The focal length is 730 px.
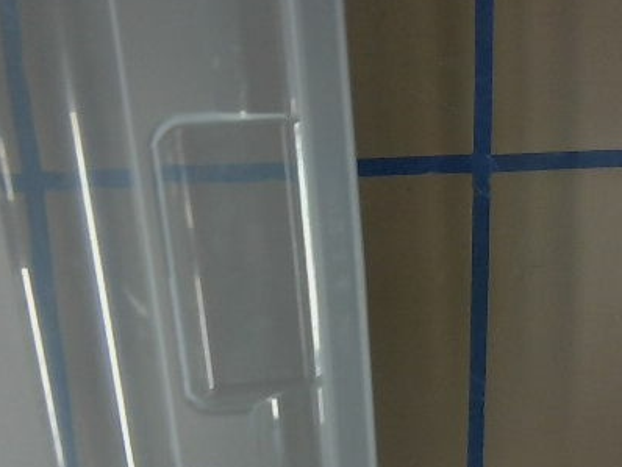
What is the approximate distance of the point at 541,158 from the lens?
391mm

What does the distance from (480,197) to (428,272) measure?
2.01 inches

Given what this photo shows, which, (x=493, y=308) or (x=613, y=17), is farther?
(x=493, y=308)

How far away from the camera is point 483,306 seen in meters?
0.41

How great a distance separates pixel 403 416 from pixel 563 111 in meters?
0.20

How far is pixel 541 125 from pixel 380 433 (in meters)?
0.20

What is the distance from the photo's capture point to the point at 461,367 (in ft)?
1.38

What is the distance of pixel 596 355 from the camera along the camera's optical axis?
421 millimetres

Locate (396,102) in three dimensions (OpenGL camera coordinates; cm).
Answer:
(4.5, 6.9, -38.2)

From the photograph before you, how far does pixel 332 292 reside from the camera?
0.21m

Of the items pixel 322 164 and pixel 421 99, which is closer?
pixel 322 164

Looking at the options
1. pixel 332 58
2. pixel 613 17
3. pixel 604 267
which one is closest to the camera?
pixel 332 58

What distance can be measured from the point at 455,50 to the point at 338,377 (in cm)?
21.8

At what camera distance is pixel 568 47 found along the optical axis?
376mm

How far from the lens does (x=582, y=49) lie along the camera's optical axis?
14.81 inches

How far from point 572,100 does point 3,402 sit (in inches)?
13.13

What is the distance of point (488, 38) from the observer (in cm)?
37.4

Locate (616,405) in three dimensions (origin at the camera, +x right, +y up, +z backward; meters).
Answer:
(0.186, -0.105, -0.429)

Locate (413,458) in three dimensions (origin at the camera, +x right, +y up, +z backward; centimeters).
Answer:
(6.1, -13.5, -43.4)

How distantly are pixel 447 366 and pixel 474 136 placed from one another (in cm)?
13.5

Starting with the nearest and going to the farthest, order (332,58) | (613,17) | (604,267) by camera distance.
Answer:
(332,58) < (613,17) < (604,267)

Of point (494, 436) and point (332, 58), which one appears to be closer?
point (332, 58)

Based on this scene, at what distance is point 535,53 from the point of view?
0.38 m
